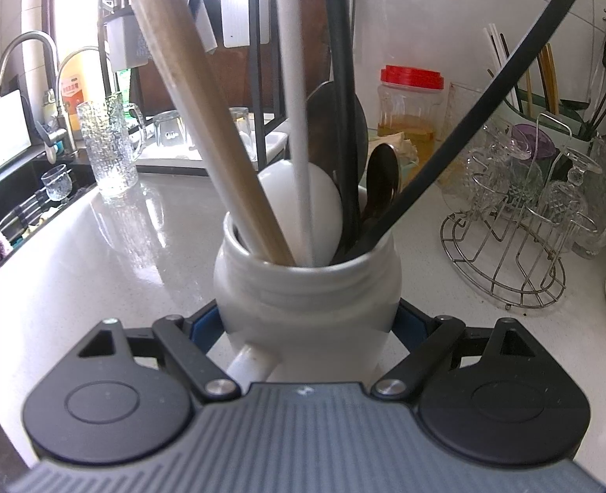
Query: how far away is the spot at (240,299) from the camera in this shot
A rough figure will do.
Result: 9 centimeters
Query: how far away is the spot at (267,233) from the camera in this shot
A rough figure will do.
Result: 8 centimeters
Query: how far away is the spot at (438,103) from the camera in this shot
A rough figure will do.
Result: 33 centimeters
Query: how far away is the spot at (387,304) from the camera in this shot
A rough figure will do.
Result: 10 centimeters
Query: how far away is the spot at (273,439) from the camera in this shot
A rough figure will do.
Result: 4 centimeters
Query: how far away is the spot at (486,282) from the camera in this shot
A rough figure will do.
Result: 24 centimeters
